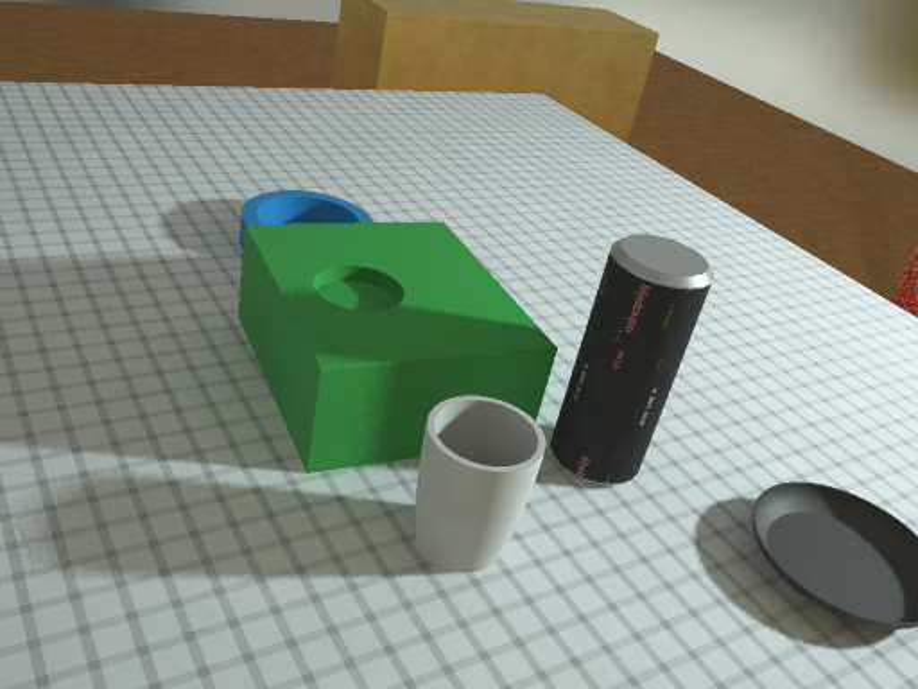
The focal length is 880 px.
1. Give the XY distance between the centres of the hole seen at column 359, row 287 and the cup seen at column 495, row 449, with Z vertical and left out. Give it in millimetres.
138
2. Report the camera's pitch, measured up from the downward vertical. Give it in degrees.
59
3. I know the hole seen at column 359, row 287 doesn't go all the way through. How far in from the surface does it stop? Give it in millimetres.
10
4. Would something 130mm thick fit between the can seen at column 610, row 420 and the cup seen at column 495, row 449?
no
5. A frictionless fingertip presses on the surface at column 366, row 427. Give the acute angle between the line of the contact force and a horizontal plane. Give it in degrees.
0
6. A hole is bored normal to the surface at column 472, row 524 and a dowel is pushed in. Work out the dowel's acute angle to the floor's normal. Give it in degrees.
85
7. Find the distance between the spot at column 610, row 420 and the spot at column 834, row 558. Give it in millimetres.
142
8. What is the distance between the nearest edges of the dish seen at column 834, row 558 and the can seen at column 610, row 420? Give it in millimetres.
63
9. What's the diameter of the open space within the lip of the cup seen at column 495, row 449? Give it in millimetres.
48
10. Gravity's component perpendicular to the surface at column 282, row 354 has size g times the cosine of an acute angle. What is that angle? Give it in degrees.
90
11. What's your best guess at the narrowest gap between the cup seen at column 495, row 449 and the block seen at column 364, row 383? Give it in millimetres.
36
